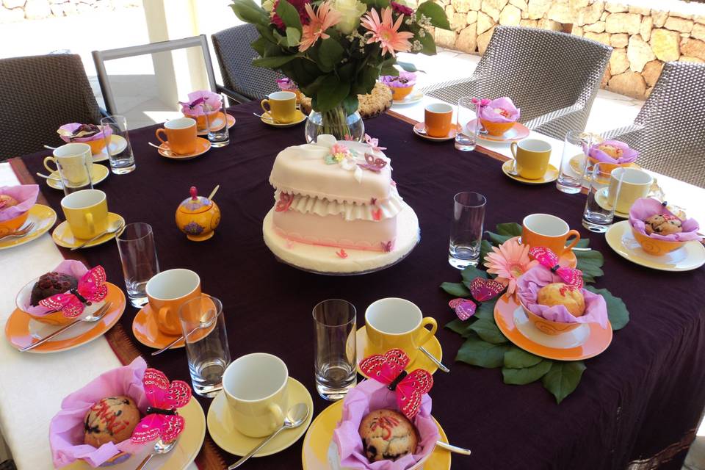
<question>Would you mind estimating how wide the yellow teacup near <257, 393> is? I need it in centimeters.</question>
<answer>8.0 centimeters</answer>
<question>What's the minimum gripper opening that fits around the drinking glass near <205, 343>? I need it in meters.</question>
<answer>0.058 meters</answer>
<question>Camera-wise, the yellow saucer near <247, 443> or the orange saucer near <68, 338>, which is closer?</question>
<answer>the yellow saucer</answer>
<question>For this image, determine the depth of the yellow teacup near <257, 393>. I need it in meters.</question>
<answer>1.125 meters</answer>
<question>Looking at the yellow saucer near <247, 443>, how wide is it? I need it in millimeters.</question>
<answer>135 millimeters</answer>
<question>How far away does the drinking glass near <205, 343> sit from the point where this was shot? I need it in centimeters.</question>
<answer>117.7 centimeters</answer>
